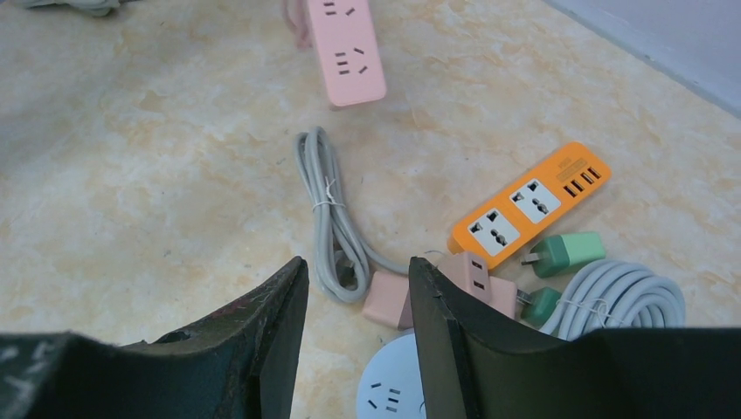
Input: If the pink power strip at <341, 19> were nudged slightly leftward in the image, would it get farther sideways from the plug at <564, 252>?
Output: Yes
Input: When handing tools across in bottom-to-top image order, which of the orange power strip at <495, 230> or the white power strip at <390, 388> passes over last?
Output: The orange power strip
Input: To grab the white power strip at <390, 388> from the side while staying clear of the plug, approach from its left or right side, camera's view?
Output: Left
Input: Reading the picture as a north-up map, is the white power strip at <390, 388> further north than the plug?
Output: No
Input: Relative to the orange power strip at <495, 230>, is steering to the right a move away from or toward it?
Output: Toward
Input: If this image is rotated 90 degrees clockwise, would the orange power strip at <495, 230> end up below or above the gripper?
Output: Below
